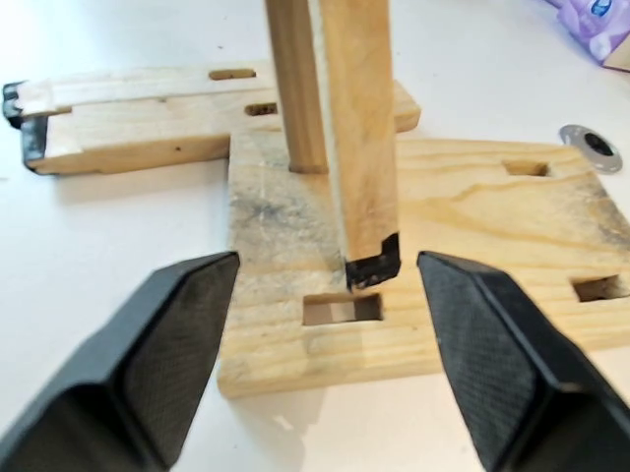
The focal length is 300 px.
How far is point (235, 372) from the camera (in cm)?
11.1
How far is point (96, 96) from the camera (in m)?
0.18
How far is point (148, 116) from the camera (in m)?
0.18
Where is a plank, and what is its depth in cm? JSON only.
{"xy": [352, 174], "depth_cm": 10.8}
